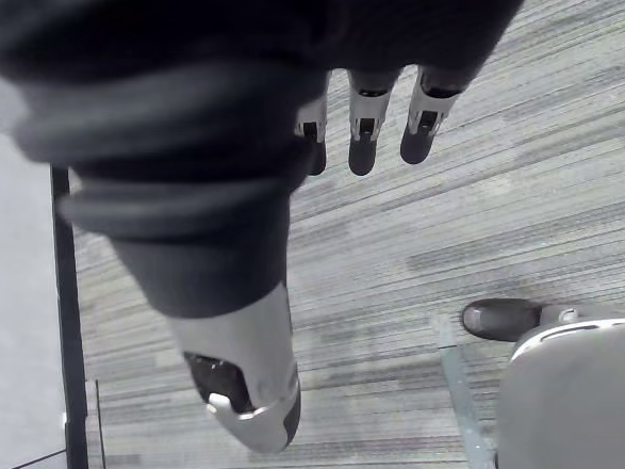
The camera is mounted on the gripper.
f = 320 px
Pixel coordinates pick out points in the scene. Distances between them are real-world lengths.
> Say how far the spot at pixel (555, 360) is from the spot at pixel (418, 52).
about 17.5 cm
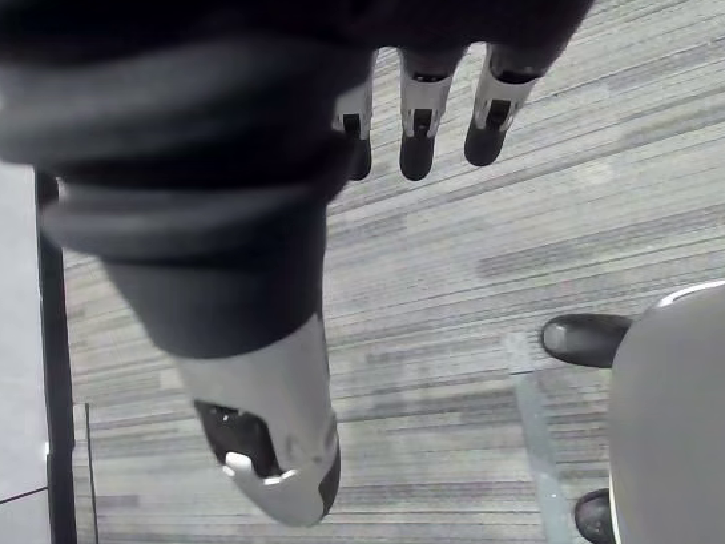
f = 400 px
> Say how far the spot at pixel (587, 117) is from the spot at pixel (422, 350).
about 40.9 cm
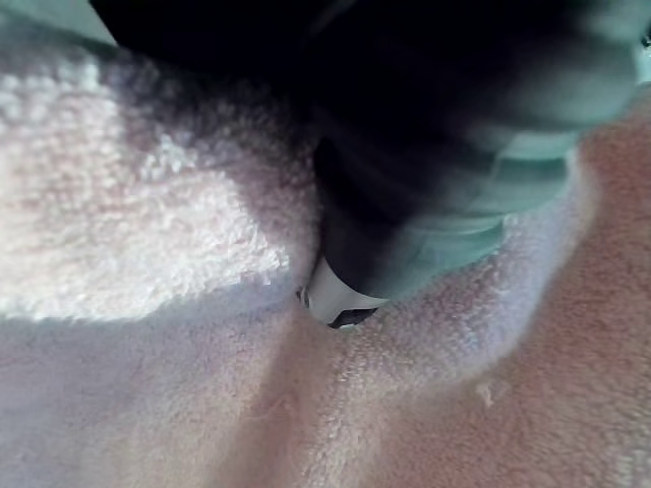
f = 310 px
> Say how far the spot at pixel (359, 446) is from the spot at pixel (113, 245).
about 10.4 cm
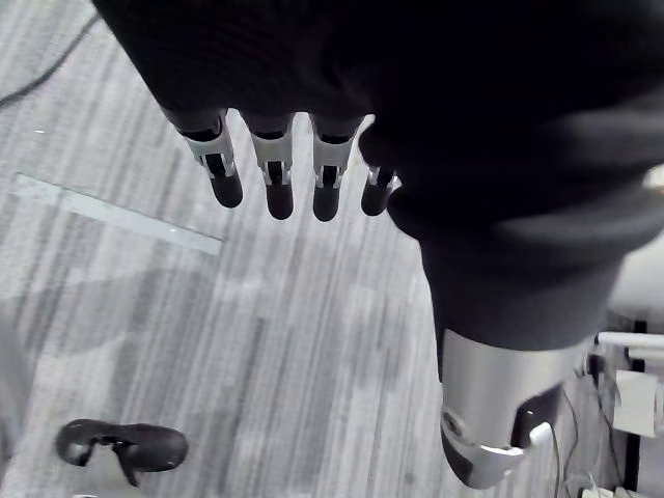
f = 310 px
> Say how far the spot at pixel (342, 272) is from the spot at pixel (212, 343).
about 31.0 cm
